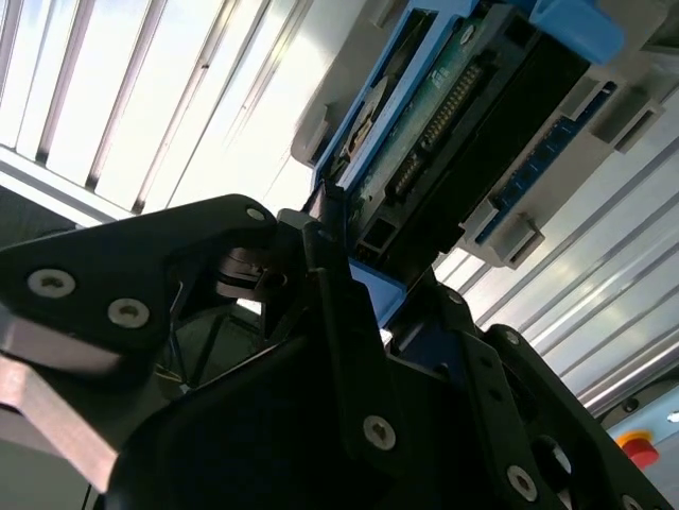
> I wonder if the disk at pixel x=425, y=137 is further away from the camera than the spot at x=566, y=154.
Nope.
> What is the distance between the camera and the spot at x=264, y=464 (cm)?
It's about 6.2 centimeters away.
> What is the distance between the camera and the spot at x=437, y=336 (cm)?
11.5 centimeters from the camera.
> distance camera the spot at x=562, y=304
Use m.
I'd estimate 0.391 meters.
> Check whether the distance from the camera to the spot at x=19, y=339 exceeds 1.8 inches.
Yep.
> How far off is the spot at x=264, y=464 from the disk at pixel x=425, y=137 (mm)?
They're about 90 millimeters apart.
